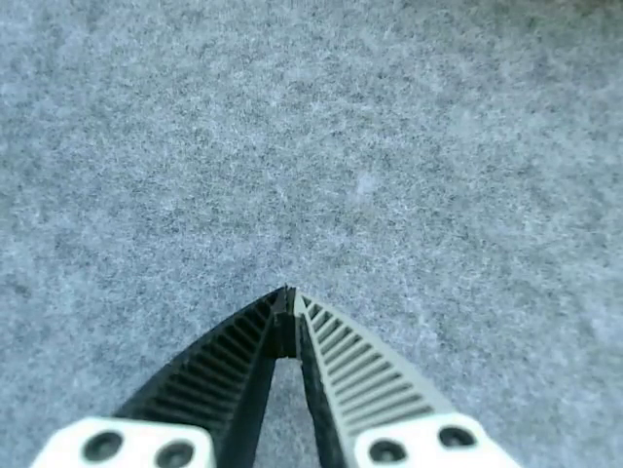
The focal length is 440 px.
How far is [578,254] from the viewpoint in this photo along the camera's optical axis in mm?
126

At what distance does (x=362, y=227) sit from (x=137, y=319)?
0.071m

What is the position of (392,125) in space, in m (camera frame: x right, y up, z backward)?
(0.026, 0.031, -0.131)

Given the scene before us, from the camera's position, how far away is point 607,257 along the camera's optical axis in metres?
0.125

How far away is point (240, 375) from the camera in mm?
94

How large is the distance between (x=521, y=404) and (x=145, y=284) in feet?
0.368

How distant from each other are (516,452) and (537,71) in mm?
109

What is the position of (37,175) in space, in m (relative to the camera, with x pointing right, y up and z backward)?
(-0.081, 0.016, -0.135)

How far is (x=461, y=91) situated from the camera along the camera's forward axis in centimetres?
13.1

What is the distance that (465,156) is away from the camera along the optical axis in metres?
0.129

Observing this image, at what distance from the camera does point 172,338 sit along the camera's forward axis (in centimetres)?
12.9

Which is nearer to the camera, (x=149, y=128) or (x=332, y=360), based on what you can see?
(x=332, y=360)

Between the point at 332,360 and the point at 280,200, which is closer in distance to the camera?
the point at 332,360

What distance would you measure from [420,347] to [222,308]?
0.189 feet

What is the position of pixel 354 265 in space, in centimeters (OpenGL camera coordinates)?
(1.5, -1.1, -12.8)

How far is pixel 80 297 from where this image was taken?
132 millimetres

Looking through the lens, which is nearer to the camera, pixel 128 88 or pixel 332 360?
pixel 332 360

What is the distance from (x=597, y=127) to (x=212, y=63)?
0.378ft

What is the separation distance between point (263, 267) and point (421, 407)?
2.43 inches

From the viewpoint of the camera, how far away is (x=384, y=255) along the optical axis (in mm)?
128

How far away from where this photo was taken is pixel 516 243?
0.416 feet
